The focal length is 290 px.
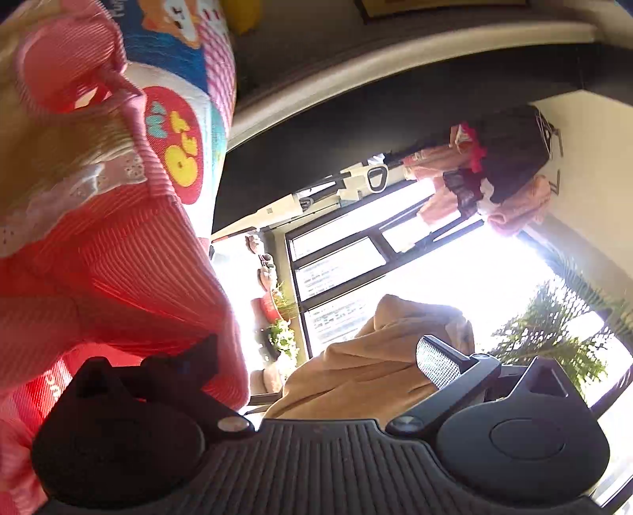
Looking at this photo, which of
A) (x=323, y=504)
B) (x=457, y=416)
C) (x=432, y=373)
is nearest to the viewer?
(x=323, y=504)

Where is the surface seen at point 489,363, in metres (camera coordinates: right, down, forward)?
(0.056, 0.031, 0.083)

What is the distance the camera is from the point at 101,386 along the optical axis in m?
0.07

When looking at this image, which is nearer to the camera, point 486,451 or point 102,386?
point 486,451

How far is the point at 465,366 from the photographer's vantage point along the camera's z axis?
0.301 feet

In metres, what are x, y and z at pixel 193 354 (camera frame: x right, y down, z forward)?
(-0.048, 0.032, 0.101)

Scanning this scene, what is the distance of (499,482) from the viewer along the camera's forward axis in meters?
0.04

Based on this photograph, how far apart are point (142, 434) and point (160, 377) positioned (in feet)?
0.09

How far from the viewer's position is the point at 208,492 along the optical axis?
0.119 feet

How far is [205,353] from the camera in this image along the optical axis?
0.11 meters

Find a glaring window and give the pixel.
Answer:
(435, 285)

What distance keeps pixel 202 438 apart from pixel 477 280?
2.40 meters

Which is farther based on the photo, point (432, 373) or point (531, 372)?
point (432, 373)

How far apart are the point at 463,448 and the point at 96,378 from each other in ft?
0.33

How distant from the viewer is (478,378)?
74 mm

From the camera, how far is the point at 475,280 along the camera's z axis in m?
2.11

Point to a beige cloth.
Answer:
(376, 365)

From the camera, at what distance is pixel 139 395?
7.6 cm
